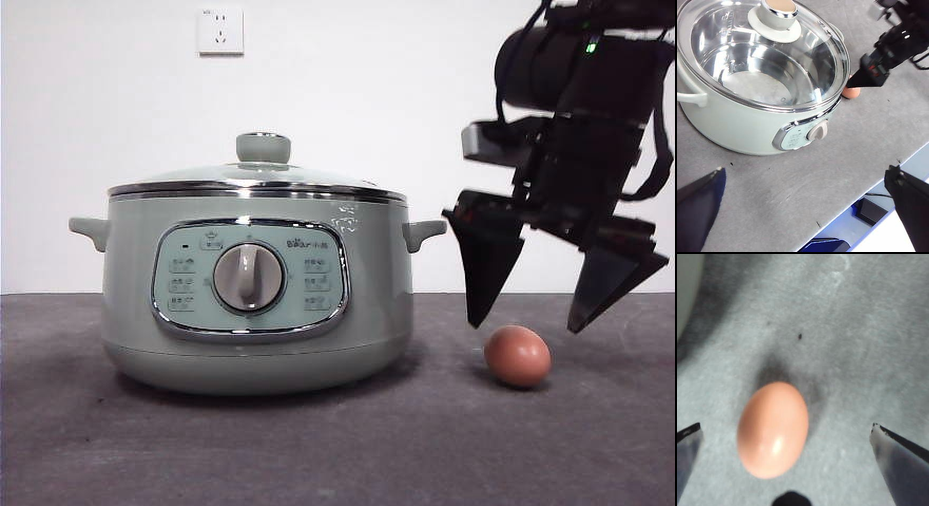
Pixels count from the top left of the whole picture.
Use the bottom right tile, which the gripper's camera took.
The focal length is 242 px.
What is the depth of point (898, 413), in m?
0.17
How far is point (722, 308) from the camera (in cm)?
17.7
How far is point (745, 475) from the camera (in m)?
0.18
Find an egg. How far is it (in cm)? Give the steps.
Position in the image: (773, 428)
Edges: (757, 477), (788, 383)
Size in pixels = √((788 − 757)² + (477 − 383)²) = 99 px
Real size ≈ 6.0 cm
Distance = focal length × real size / size in pixels = 242 × 6.0 / 99 = 14.7 cm
